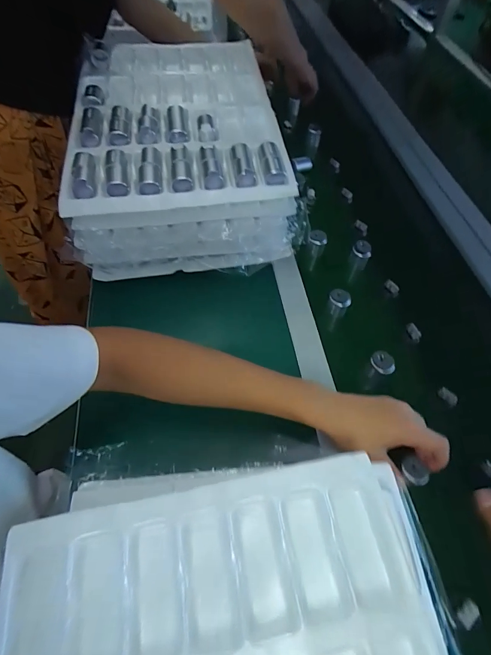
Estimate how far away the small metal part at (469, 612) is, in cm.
35.0
